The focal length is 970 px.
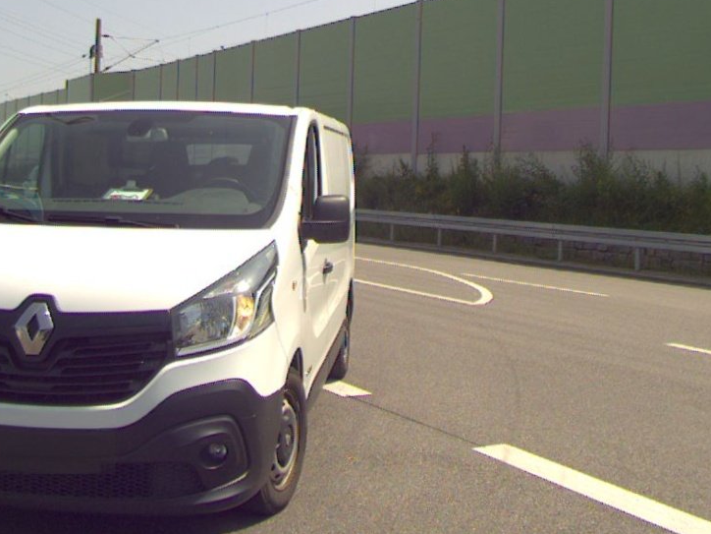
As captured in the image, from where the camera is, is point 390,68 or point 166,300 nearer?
point 166,300

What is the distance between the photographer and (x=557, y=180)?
937 inches

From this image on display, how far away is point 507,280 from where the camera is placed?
1389 cm

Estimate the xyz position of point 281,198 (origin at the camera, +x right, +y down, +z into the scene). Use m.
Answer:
(-0.38, -0.33, 4.85)

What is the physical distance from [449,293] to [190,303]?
849 cm

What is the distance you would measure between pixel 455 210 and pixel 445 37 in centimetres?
728

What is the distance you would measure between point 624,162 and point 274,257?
782 inches

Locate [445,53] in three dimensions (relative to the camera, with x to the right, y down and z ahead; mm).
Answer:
(2610, -6039, 28479)

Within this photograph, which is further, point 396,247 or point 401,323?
point 396,247

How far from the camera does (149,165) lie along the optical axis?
6493 millimetres

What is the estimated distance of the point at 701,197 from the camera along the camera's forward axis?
20363 mm

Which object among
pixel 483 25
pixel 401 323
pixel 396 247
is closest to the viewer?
pixel 401 323

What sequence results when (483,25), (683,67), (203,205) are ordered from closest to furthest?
(203,205) < (683,67) < (483,25)

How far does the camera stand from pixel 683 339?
9.48 m

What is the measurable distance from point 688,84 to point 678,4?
5.77ft

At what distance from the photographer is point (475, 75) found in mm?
27396

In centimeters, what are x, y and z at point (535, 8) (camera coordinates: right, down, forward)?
(465, -648, 2539)

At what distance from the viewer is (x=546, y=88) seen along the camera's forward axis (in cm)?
2518

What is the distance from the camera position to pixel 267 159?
6.01 m

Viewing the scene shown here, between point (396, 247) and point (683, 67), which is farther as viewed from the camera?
point (683, 67)

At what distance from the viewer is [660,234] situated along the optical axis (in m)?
18.6

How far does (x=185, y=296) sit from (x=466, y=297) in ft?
27.0

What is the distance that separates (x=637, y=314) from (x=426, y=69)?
19.3 metres
